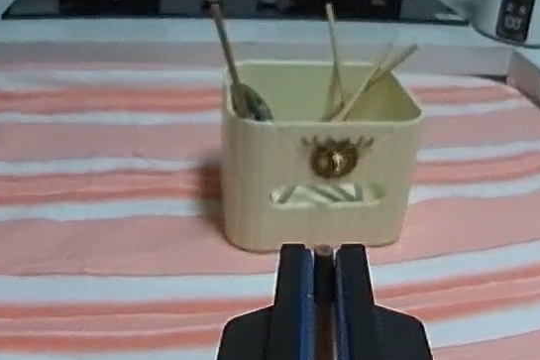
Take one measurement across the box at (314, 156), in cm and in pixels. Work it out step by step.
Actual span ≈ 15.9 cm
Edge pixels: (222, 156), (415, 156)
Span in the image = 415 - 222 = 193 px
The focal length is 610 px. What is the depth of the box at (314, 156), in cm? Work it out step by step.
Depth = focal length × actual span / span in the image = 610 × 15.9 / 193 = 50.3 cm
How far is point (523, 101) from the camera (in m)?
0.85
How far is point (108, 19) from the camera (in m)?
0.87
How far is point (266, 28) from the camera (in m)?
0.89
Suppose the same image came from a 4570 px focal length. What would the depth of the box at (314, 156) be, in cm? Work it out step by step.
Depth = focal length × actual span / span in the image = 4570 × 15.9 / 193 = 376.5 cm
